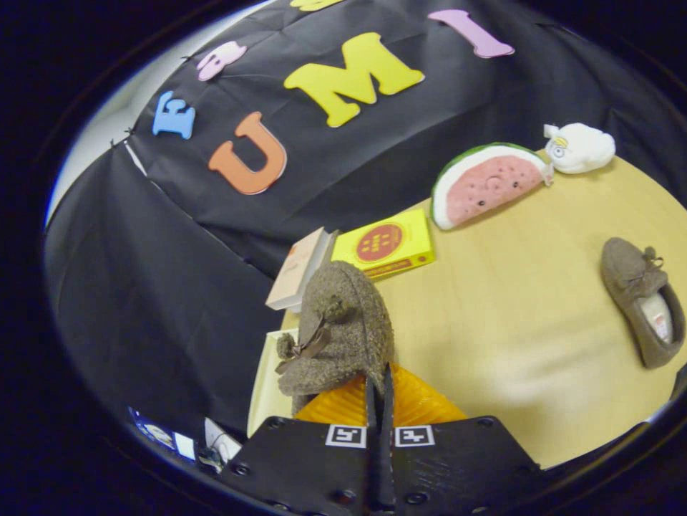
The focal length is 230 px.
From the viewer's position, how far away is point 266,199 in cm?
89.1

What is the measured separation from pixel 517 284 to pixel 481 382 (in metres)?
0.194

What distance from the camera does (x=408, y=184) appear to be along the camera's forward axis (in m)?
0.741

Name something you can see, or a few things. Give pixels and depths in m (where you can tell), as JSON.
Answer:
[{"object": "brown woolly shoe", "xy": [340, 322]}, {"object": "watermelon-slice plush", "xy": [486, 183], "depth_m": 0.391}, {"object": "beige book", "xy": [298, 269], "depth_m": 0.667}, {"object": "yellow box", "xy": [386, 244], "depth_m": 0.543}, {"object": "white plush", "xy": [579, 147]}, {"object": "wooden table", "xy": [518, 315], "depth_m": 0.264}]

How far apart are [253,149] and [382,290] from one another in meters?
0.746

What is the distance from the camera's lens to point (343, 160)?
72.2 cm

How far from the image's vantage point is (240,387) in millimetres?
846

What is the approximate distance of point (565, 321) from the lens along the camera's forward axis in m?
0.195

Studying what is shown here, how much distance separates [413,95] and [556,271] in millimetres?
665

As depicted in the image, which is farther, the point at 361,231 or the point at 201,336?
the point at 201,336

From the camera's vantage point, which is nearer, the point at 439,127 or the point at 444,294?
the point at 444,294

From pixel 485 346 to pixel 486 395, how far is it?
0.091m

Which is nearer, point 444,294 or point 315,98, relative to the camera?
point 444,294

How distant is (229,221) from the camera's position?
983 mm

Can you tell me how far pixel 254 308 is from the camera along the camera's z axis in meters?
1.066

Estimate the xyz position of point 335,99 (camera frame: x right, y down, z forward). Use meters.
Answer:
(-0.061, -0.573, 0.562)

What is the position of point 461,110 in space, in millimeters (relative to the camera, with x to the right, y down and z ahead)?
(329, -532, 498)

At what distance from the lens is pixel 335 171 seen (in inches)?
29.94
